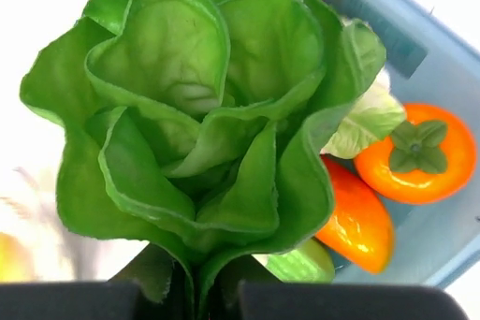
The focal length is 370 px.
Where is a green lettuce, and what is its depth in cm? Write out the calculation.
Position in the image: (198, 87)
Endpoints: (93, 237), (333, 11)
Apparent span = sqrt((333 - 93)**2 + (237 - 11)**2) = 330 px
Real span ~ 9.0 cm
Distance = focal length * real span / apparent span = 370 * 9.0 / 330 = 10.1 cm
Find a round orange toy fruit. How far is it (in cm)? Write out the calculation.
Position in the image: (425, 162)
Endpoints: (386, 197), (459, 119)
Apparent span = sqrt((459 - 386)**2 + (197 - 119)**2) = 107 px
Real span ~ 7.7 cm
Distance = focal length * real span / apparent span = 370 * 7.7 / 107 = 26.6 cm
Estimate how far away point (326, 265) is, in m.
0.302
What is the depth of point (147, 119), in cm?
10.2
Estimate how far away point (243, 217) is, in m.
0.091
